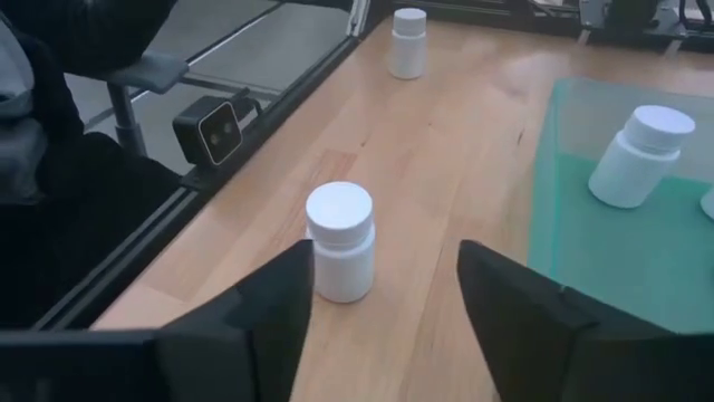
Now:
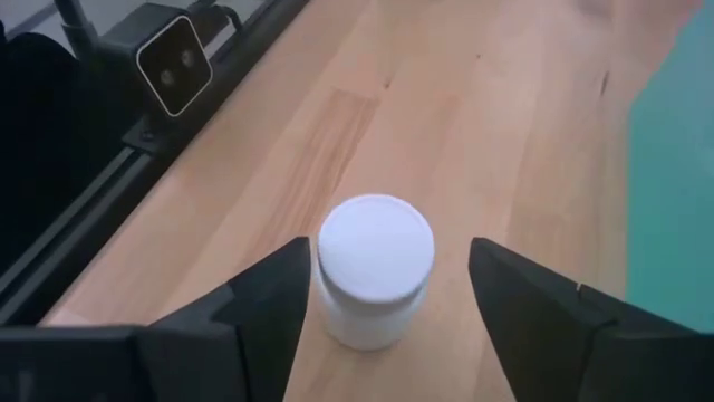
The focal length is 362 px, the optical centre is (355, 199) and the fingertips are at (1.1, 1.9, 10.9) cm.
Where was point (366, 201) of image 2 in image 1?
[334, 186]
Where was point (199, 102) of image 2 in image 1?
[232, 158]
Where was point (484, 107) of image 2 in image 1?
[432, 156]
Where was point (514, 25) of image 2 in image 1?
[456, 103]
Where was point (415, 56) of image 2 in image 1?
[384, 125]
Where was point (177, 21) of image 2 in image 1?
[224, 105]
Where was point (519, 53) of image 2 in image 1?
[459, 121]
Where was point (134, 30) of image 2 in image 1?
[197, 110]
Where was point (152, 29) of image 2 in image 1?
[208, 109]
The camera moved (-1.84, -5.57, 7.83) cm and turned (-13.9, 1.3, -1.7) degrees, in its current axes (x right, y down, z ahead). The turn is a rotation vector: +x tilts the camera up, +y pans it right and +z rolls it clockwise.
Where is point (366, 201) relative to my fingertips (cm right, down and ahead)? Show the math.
Match in image 1: (334, 186)
Lens distortion: small
With the camera's turn undone = (334, 186) rotated by (13.9, -1.3, 1.7) degrees = (326, 95)
Shift in y = 95 - 201 = -106 px
Pixels from centre = 95 - 199 = -104 px
Depth = (focal length · move down - pixels from centre · move ahead) / shift = (362 · (-5.57) - (-104) · 7.83) / (-106) = (-2016.34 - (-814.32)) / (-106) = -1202.02 / (-106) = 11.3 cm
Right of the camera = (x - centre x) · depth / focal length = (366 - 355) · 11.3 / 362 = 0.3 cm
Down from the camera = (y - centre y) · depth / focal length = (201 - 199) · 11.3 / 362 = 0.1 cm
From the fingertips = (right, down, depth) - fingertips = (0.3, 0.1, 11.3) - (1.1, 1.9, 10.9) = (-0.8, -1.8, 0.4) cm
If I closed now, would that point be between the fingertips? maybe
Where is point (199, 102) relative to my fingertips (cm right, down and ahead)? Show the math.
Match in image 1: (232, 158)
Lens distortion: small
With the camera's turn undone = (232, 158) rotated by (13.9, -1.3, 1.7) degrees = (218, 60)
Shift in y = 60 - 102 = -42 px
Pixels from centre = 60 - 199 = -139 px
Depth = (focal length · move down - pixels from centre · move ahead) / shift = (362 · (-5.57) - (-139) · 7.83) / (-42) = (-2016.34 - (-1088.37)) / (-42) = -927.97 / (-42) = 22.1 cm
Right of the camera = (x - centre x) · depth / focal length = (199 - 355) · 22.1 / 362 = -9.5 cm
Down from the camera = (y - centre y) · depth / focal length = (102 - 199) · 22.1 / 362 = -5.9 cm
From the fingertips = (right, down, depth) - fingertips = (-9.5, -5.9, 22.1) - (1.1, 1.9, 10.9) = (-10.6, -7.8, 11.2) cm
If I closed now, would that point be between the fingertips? no
